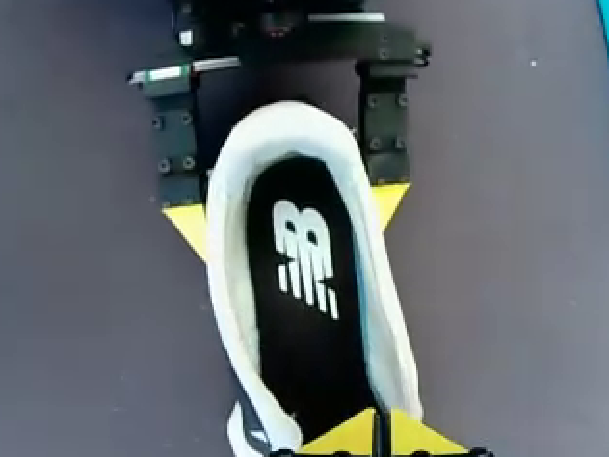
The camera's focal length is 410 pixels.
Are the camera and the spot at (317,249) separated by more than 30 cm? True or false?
false
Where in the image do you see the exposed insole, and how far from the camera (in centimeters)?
(311,290), 20 cm
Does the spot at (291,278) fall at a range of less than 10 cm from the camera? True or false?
false
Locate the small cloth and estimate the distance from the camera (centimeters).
small cloth not visible
